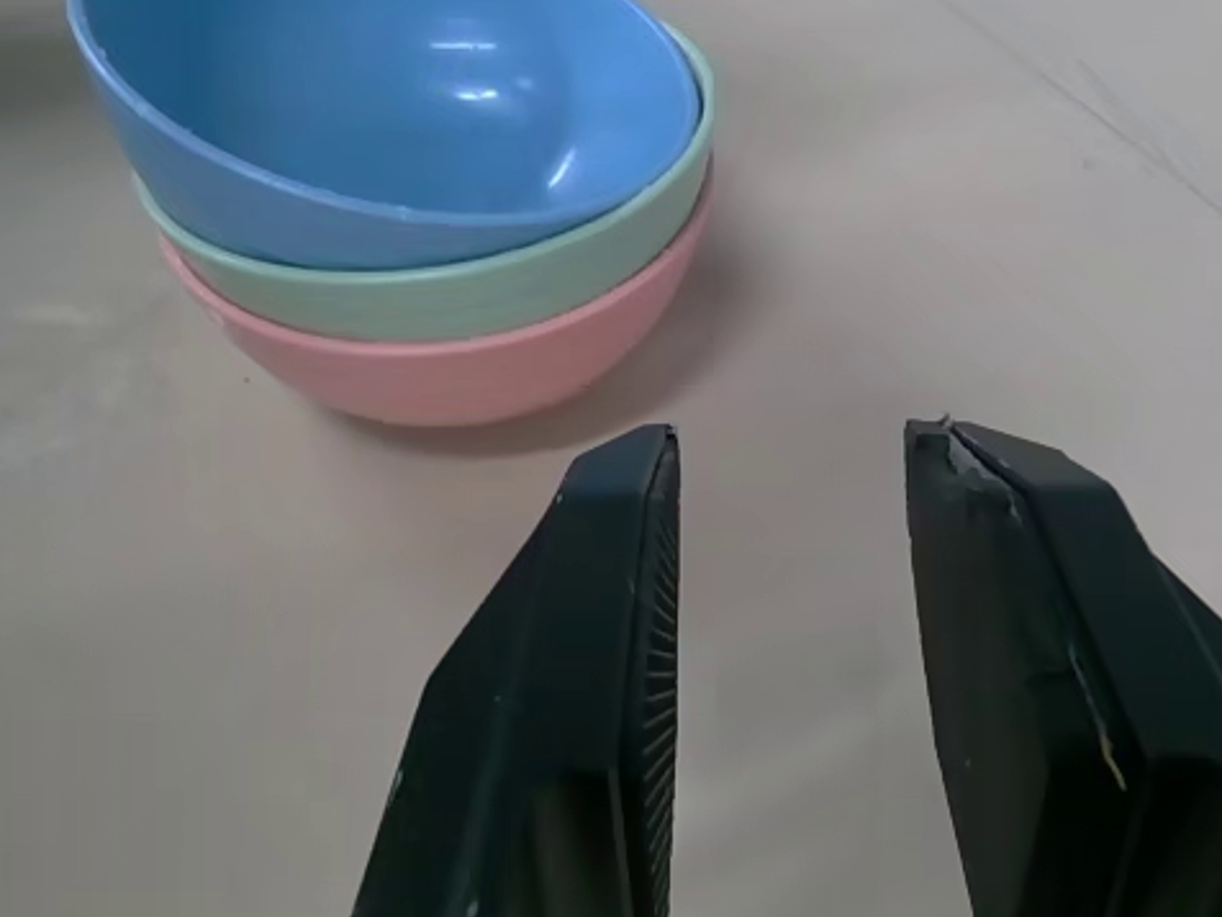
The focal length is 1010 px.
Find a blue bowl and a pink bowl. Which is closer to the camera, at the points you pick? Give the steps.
Blue bowl: pixel (281, 116), depth: about 26.2 cm
Pink bowl: pixel (507, 373), depth: about 21.9 cm
Compare the depths: 21.9 < 26.2
Closer to the camera: pink bowl
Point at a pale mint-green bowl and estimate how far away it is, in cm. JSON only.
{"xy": [530, 283], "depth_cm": 20.4}
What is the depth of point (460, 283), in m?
0.20
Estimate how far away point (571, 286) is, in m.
0.21
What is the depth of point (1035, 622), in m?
0.07
